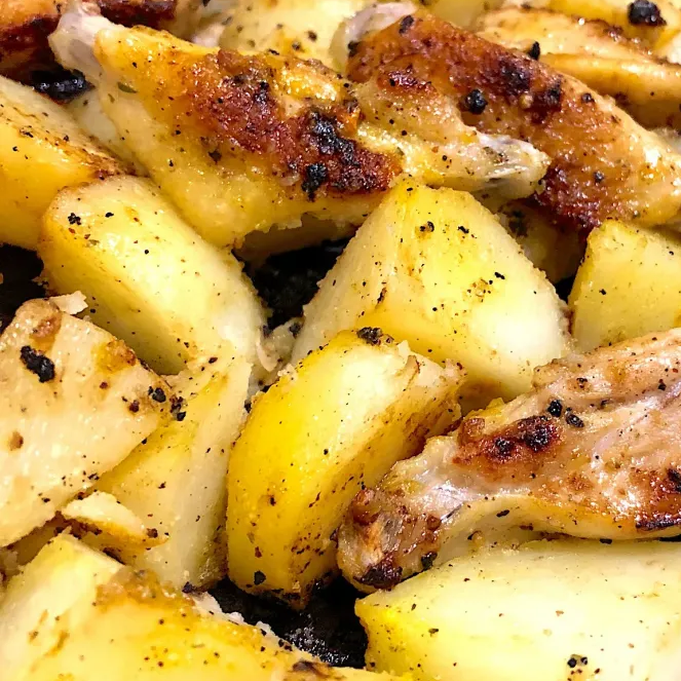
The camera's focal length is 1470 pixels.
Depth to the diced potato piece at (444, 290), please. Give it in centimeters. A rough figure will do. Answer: Around 21 cm
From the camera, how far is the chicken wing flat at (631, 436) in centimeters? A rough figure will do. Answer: Around 21 cm
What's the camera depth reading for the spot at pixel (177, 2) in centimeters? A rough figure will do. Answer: Around 24 cm
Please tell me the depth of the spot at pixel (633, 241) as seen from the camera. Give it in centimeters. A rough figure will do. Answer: Around 23 cm
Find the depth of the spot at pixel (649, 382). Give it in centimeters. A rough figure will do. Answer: Around 21 cm
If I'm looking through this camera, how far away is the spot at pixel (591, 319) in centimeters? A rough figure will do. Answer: Around 23 cm
